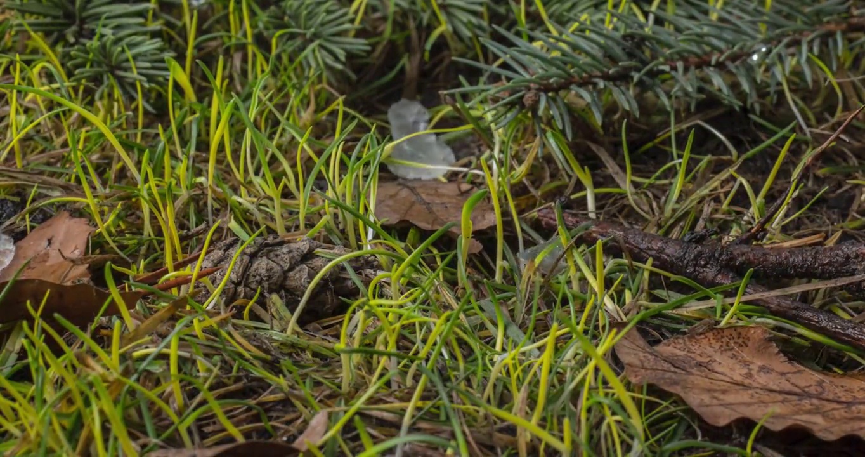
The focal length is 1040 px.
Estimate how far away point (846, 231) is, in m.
0.400
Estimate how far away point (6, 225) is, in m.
0.386
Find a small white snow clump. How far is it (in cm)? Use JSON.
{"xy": [416, 145], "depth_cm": 43.8}
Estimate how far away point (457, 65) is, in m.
0.480
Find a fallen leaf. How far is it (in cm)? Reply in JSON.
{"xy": [430, 206], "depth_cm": 40.3}
